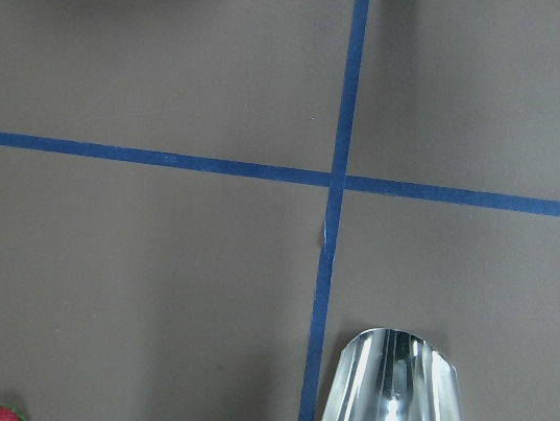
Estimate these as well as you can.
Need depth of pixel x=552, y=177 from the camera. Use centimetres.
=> 32.5 centimetres
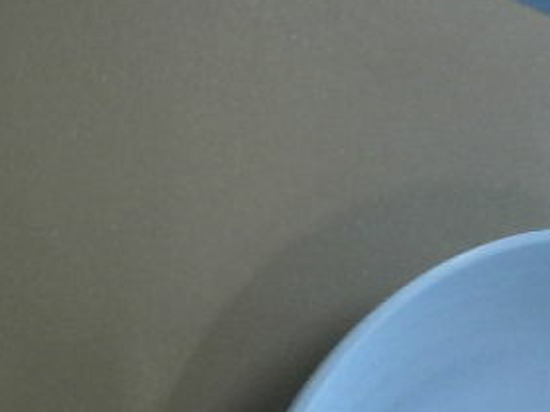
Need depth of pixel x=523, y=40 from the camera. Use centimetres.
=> 26.9 centimetres
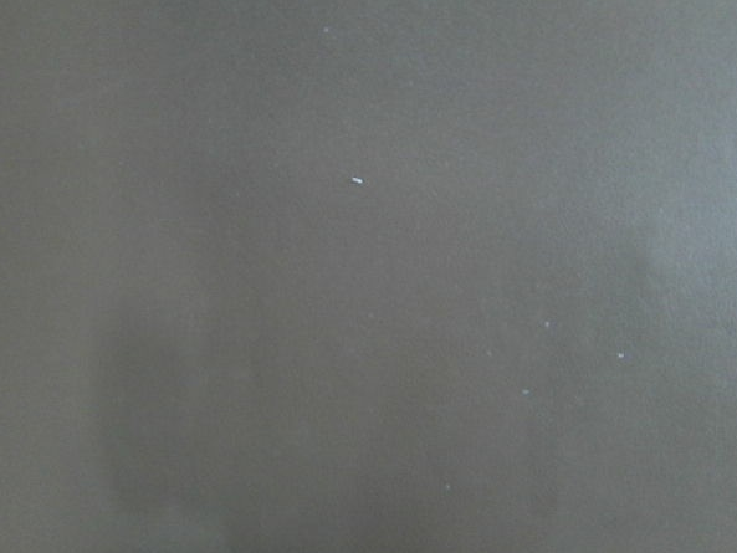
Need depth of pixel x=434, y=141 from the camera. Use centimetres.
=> 16.5 centimetres
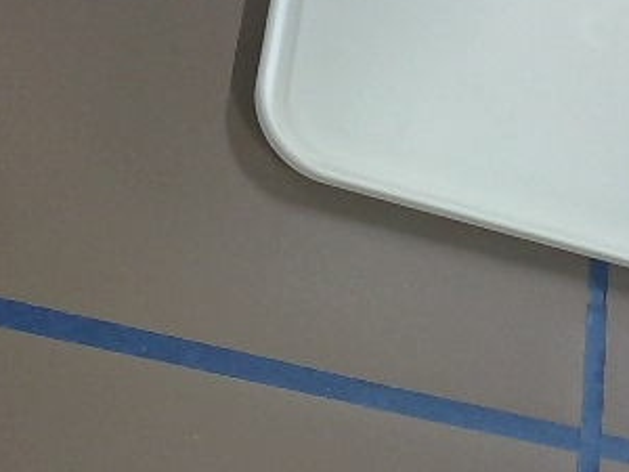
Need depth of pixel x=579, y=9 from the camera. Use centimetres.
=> 44.8 centimetres
